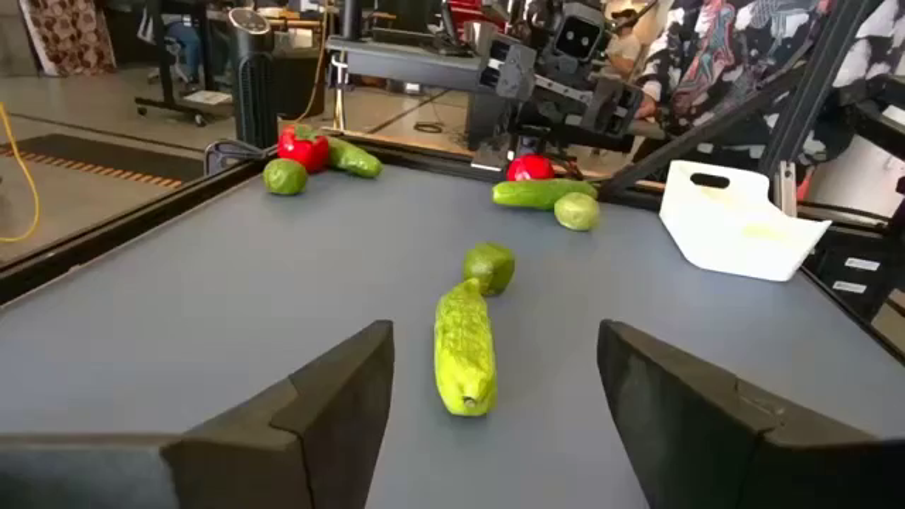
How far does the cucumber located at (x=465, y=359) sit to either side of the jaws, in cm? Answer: 0.5 to the left
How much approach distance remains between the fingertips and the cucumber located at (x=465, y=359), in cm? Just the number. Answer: 14.7
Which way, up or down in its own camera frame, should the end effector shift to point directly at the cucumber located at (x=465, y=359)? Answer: down
